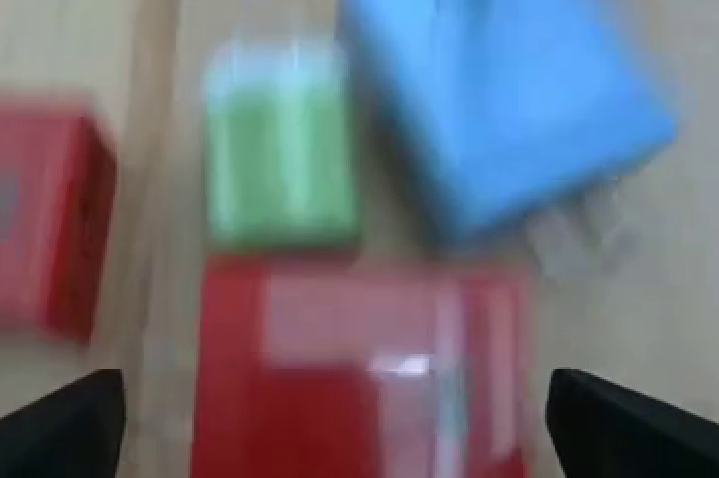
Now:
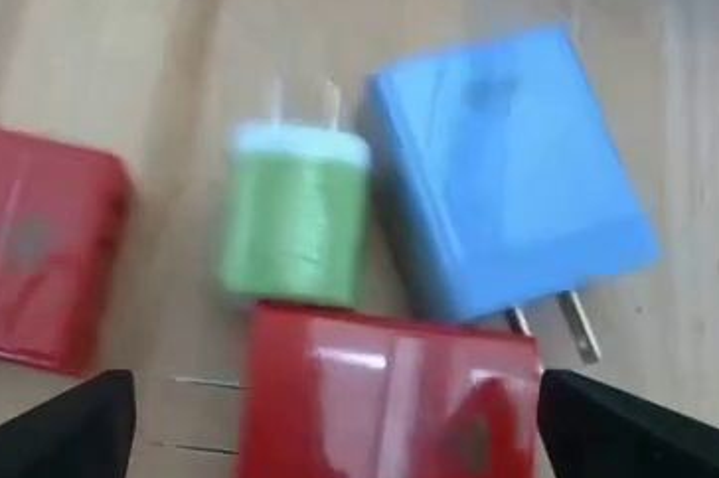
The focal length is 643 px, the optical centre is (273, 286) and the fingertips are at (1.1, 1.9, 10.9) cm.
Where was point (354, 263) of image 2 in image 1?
[351, 189]
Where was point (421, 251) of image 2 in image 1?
[418, 166]
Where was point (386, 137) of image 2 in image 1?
[366, 50]
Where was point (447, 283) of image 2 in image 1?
[449, 195]
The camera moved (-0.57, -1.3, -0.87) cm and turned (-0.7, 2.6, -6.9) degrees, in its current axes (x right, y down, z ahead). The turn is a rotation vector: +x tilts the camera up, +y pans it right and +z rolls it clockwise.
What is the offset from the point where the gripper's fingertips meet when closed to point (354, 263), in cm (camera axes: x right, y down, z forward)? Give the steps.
Same point in image 1: (351, 189)
Lens distortion: small
Without the rotation = (351, 189) rotated by (0.7, -2.6, 6.9) degrees = (333, 190)
Shift in y = 190 − 263 = -73 px
Pixels from centre = 190 − 286 = -96 px
Depth = (focal length × move down − pixels from centre × move ahead) / shift = (643 × (-1.3) − (-96) × (-0.87)) / (-73) = (-835.9 − 83.52) / (-73) = -919.42 / (-73) = 12.6 cm
Right of the camera = (x − centre x) × depth / focal length = (354 − 273) × 12.6 / 643 = 1.6 cm
Down from the camera = (y − centre y) × depth / focal length = (263 − 286) × 12.6 / 643 = -0.5 cm
Offset = (right, down, depth) − fingertips = (1.6, -0.5, 12.6) − (1.1, 1.9, 10.9) = (0.5, -2.4, 1.7) cm
Would closing now pinch that exact spot? no
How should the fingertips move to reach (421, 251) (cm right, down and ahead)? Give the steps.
Same point in image 1: (418, 166)
Lens distortion: small
Without the rotation = (418, 166) rotated by (0.7, -2.6, 6.9) degrees = (402, 175)
Shift in y = 175 − 251 = -76 px
Pixels from centre = 175 − 286 = -111 px
Depth = (focal length × move down − pixels from centre × move ahead) / shift = (643 × (-1.3) − (-111) × (-0.87)) / (-76) = (-835.9 − 96.57) / (-76) = -932.47 / (-76) = 12.3 cm
Right of the camera = (x − centre x) × depth / focal length = (421 − 273) × 12.3 / 643 = 2.8 cm
Down from the camera = (y − centre y) × depth / focal length = (251 − 286) × 12.3 / 643 = -0.7 cm
Offset = (right, down, depth) − fingertips = (2.8, -0.7, 12.3) − (1.1, 1.9, 10.9) = (1.7, -2.6, 1.4) cm
Would closing now pinch that exact spot? no
